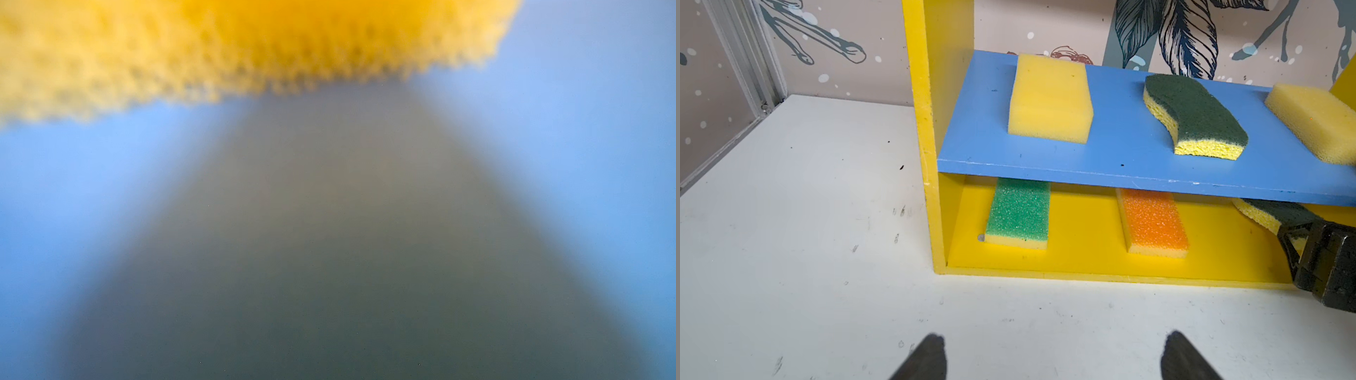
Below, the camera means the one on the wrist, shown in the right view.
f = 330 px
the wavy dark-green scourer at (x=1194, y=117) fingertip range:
264 mm
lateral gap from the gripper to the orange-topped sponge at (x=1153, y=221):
right: 125 mm
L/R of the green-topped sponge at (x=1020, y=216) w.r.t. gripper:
left
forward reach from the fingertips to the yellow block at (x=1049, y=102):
209 mm
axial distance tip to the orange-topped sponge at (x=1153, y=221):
257 mm
